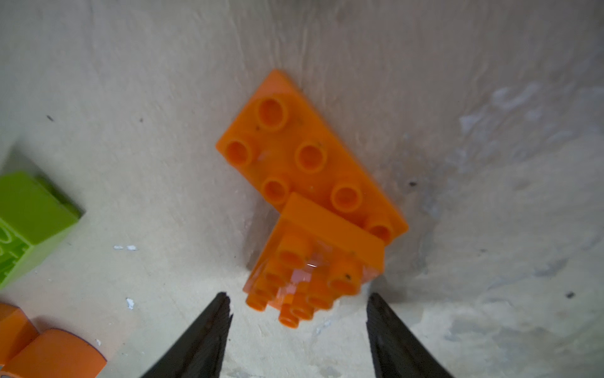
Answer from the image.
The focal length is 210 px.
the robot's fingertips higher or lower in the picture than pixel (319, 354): higher
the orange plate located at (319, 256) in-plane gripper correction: 0.007 meters right; 0.042 meters up
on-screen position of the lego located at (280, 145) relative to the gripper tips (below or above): above
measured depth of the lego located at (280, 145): 0.065 meters
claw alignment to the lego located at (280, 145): 0.005 meters left; 0.069 meters up
